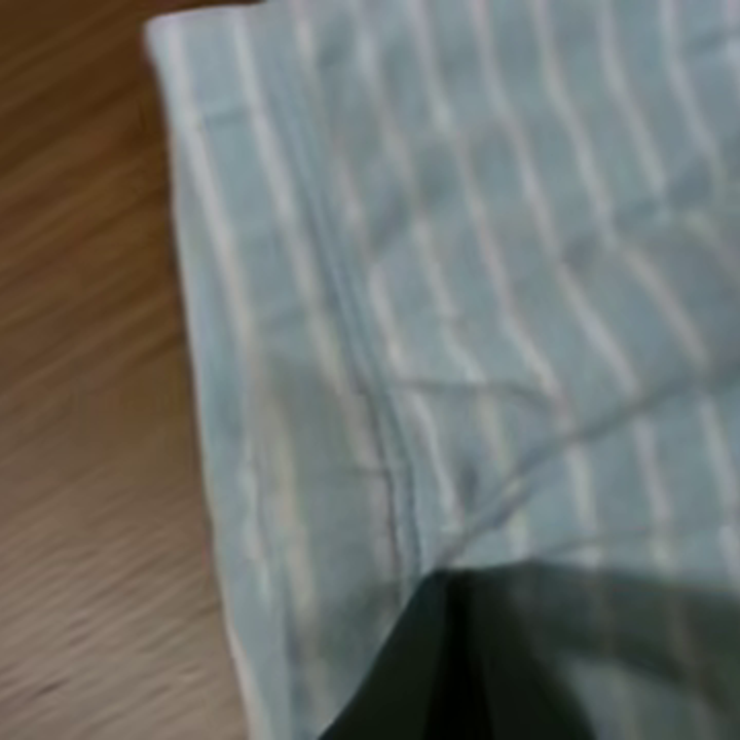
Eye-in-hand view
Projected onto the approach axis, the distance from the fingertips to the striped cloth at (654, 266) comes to 3.7 centimeters.
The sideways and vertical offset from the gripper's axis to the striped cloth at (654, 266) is 3.2 centimeters to the right and 3.9 centimeters up.
